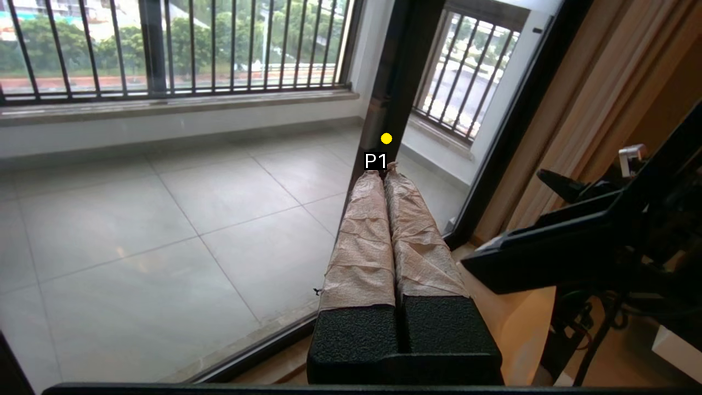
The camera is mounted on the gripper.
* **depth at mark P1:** 93 centimetres
